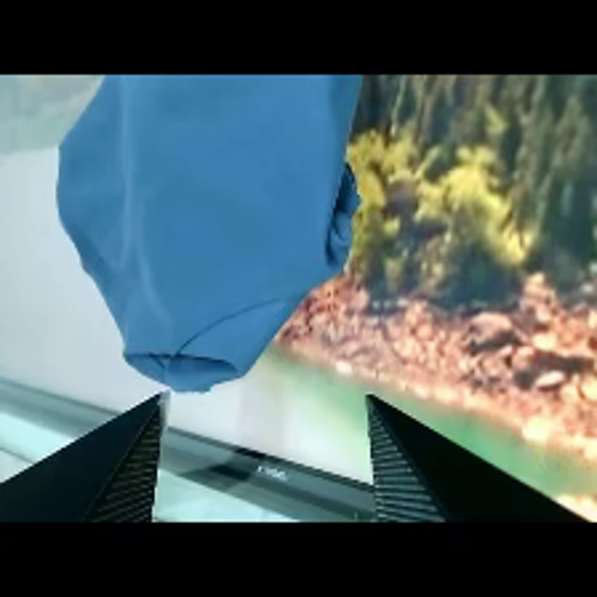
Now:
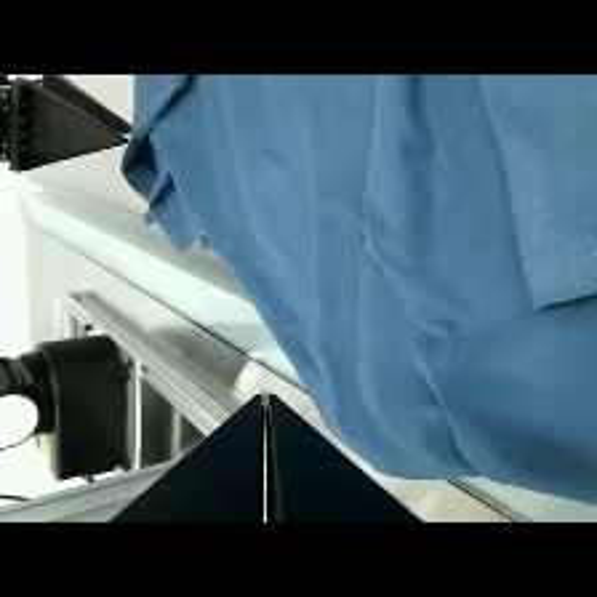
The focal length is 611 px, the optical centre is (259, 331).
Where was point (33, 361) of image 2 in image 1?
out of view
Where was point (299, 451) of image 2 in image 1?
on the gripper
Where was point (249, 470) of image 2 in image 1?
on the gripper
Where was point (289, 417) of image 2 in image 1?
on the gripper
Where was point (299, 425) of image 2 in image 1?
on the gripper
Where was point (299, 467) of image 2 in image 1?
on the gripper
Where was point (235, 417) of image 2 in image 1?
on the gripper
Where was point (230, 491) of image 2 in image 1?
on the gripper
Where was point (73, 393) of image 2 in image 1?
out of view
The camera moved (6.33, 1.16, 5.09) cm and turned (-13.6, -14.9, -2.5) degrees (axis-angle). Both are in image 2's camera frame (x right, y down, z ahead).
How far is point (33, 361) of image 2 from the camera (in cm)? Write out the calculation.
Same point in image 1: out of view, so can't triangulate
Estimated depth ≈ 59.4 cm
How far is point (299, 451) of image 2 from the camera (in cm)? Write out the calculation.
Same point in image 1: it moves with the camera, so can't triangulate
Estimated depth ≈ 15.2 cm
